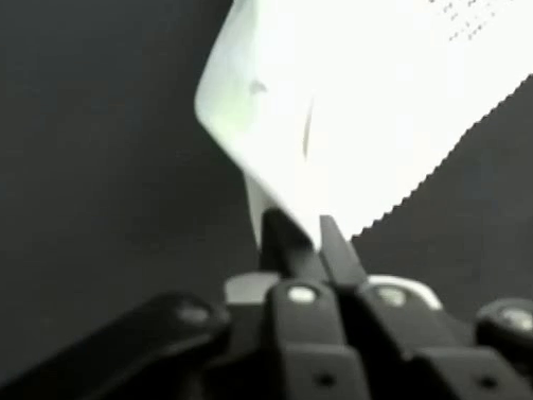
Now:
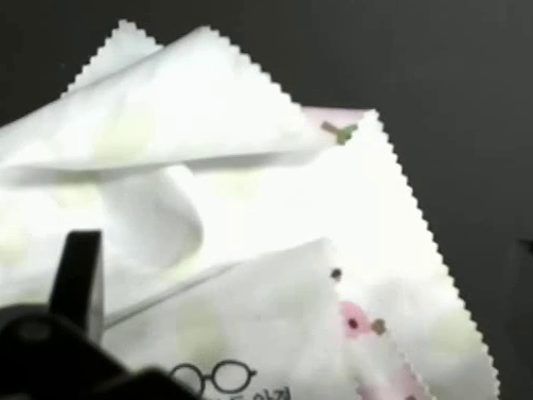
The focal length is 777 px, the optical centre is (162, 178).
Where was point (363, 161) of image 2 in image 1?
out of view
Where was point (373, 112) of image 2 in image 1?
out of view
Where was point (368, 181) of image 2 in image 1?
out of view
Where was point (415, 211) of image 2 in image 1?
out of view
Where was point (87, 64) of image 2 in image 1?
out of view
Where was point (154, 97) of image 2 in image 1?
out of view
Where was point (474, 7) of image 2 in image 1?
out of view
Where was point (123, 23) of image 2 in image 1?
out of view
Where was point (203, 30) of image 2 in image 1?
out of view
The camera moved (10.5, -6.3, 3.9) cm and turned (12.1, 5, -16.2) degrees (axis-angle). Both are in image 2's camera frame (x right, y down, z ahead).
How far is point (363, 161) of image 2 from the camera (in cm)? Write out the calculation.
In image 1: out of view, so can't triangulate
Depth ~ 21.8 cm
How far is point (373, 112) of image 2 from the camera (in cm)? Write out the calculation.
In image 1: out of view, so can't triangulate
Depth ~ 21.8 cm
